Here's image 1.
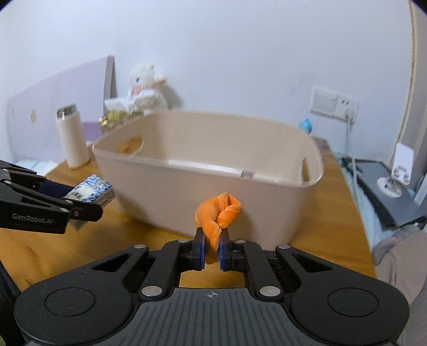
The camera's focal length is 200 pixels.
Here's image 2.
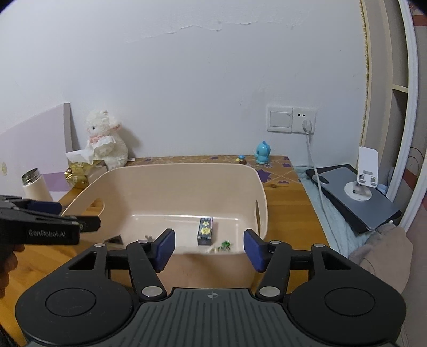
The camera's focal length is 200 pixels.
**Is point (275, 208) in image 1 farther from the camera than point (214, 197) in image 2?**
no

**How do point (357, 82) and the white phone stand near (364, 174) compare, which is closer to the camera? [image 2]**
the white phone stand near (364, 174)

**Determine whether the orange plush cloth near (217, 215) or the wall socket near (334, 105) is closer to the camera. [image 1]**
the orange plush cloth

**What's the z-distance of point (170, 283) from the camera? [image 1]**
0.060 m

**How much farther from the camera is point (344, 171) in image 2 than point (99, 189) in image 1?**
0.403 m

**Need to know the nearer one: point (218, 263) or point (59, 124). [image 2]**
point (218, 263)

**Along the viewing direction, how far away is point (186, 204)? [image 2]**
0.398 m

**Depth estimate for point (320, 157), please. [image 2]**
0.658 m

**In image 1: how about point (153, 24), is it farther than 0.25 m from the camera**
yes

